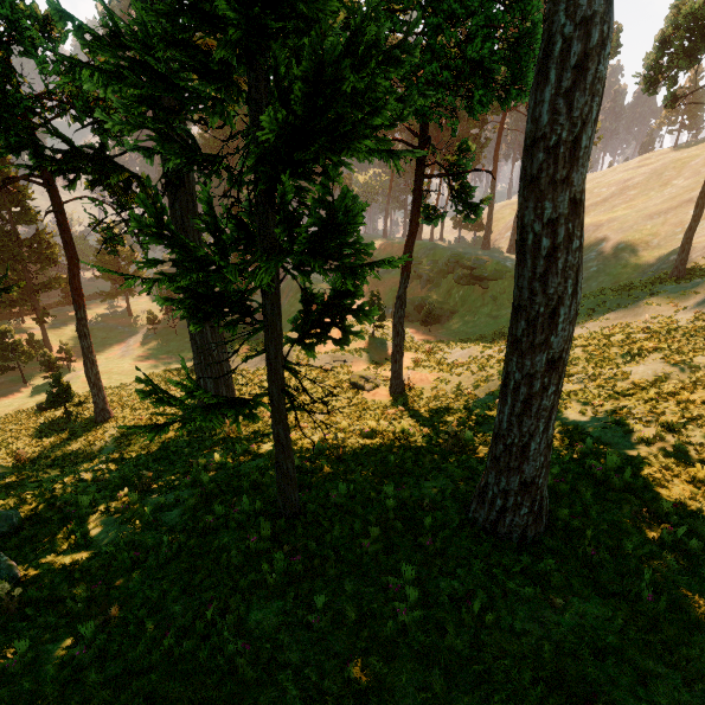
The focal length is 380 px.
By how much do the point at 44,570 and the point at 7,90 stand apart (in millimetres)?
19450

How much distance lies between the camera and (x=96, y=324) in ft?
186

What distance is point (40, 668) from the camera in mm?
5273

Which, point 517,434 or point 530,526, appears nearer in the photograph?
point 517,434

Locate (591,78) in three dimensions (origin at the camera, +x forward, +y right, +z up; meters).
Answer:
(4.41, 2.78, 3.18)

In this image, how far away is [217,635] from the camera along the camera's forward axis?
18.3ft

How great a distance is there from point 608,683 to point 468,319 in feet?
131

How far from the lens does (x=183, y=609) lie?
6106 mm

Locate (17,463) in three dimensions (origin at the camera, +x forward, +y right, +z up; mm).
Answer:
(18480, -16258, -5409)

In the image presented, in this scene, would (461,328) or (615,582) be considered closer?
(615,582)

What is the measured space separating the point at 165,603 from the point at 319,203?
6688 mm

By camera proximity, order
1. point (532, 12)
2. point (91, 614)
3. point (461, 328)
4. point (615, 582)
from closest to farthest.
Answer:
point (615, 582), point (91, 614), point (532, 12), point (461, 328)

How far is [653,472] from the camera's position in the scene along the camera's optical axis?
7824mm

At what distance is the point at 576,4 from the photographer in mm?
4273

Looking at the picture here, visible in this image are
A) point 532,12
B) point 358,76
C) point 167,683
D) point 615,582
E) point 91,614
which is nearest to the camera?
point 358,76

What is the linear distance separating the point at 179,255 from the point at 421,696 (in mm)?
6014

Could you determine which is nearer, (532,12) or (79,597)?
(79,597)

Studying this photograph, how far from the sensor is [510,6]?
493 inches

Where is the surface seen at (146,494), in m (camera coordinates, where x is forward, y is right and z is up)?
(11.77, -6.39, -4.41)

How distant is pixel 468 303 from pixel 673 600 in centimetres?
4060

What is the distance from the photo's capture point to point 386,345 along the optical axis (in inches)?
1117

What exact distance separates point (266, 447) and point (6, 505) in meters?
7.40

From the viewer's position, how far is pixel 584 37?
14.1 feet
